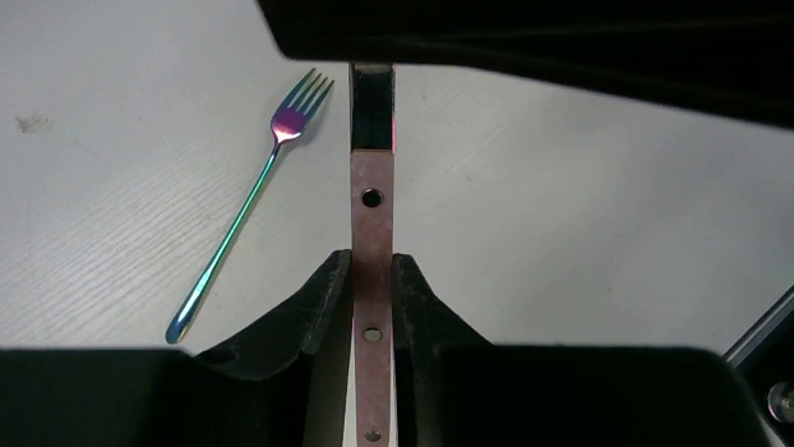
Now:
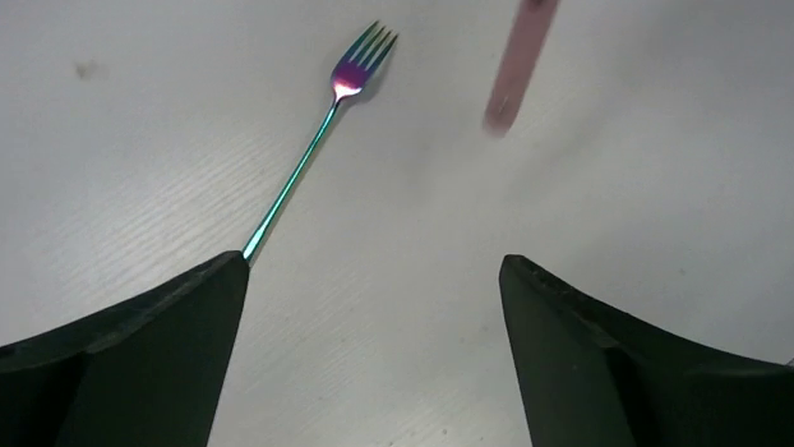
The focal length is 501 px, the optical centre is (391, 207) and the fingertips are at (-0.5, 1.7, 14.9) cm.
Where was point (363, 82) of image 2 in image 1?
[302, 126]
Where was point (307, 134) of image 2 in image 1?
[250, 178]
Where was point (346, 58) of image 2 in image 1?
[285, 104]
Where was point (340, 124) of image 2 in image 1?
[281, 167]
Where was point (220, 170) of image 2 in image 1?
[165, 215]
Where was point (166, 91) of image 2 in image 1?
[110, 141]
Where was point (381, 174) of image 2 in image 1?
[323, 212]
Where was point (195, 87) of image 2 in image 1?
[139, 137]
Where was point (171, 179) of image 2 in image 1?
[117, 227]
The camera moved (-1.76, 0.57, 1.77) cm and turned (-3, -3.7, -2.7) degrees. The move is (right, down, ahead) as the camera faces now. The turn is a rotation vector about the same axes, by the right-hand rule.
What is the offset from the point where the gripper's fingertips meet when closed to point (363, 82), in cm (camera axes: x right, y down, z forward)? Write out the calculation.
In image 1: (302, 126)
Lens distortion: small
With the camera's turn undone = (302, 126) rotated by (3, 3.7, 2.7) degrees = (339, 96)
Disparity in x = 339 − 363 = -24 px
Pixels from centre = 339 − 391 = -52 px
Depth = (focal length × move right − pixels from centre × move ahead) ÷ disparity = (501 × (-1.76) − (-52) × 1.77) ÷ (-24) = (-881.76 − (-92.04)) ÷ (-24) = -789.72 ÷ (-24) = 32.9 cm
Right of the camera = (x − centre x) × depth ÷ focal length = (363 − 391) × 32.9 ÷ 501 = -1.8 cm
Down from the camera = (y − centre y) × depth ÷ focal length = (82 − 207) × 32.9 ÷ 501 = -8.2 cm
Offset = (right, down, depth) − fingertips = (-1.8, -8.2, 32.9) − (-0.5, 1.7, 14.9) = (-1.3, -9.9, 18.0) cm
Is that point where the fingertips would close? no
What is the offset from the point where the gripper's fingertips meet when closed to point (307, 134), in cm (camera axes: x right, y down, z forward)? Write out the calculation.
In image 1: (250, 178)
Lens distortion: small
With the camera's turn undone = (250, 178) rotated by (3, 3.7, 2.7) degrees = (286, 146)
Disparity in x = 286 − 307 = -21 px
Pixels from centre = 286 − 391 = -105 px
Depth = (focal length × move right − pixels from centre × move ahead) ÷ disparity = (501 × (-1.76) − (-105) × 1.77) ÷ (-21) = (-881.76 − (-185.85)) ÷ (-21) = -695.91 ÷ (-21) = 33.1 cm
Right of the camera = (x − centre x) × depth ÷ focal length = (307 − 391) × 33.1 ÷ 501 = -5.5 cm
Down from the camera = (y − centre y) × depth ÷ focal length = (134 − 207) × 33.1 ÷ 501 = -4.8 cm
Offset = (right, down, depth) − fingertips = (-5.5, -4.8, 33.1) − (-0.5, 1.7, 14.9) = (-5.0, -6.5, 18.2) cm
Is that point where the fingertips would close? no
